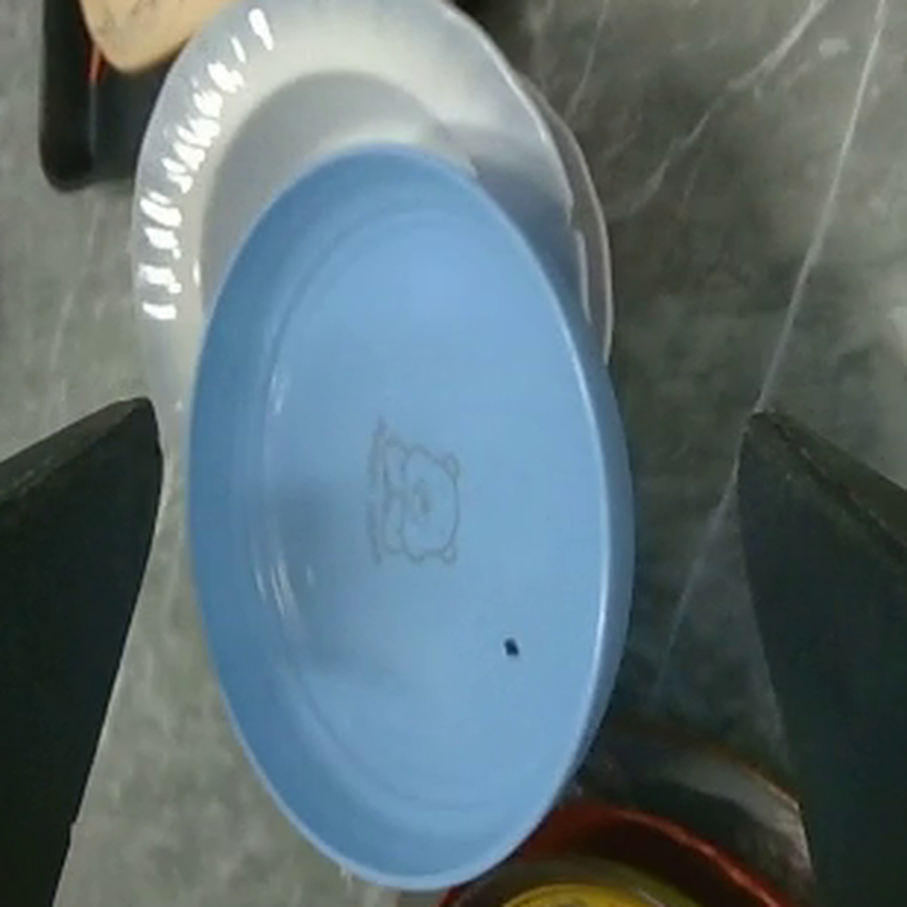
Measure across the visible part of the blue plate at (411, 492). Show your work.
Actual span ≈ 18.8 cm
Edges: (409, 150), (409, 887)
Apparent span = 887 - 150 = 737 px
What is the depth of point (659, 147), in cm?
34.8
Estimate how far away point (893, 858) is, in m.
0.091
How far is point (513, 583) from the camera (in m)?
0.298
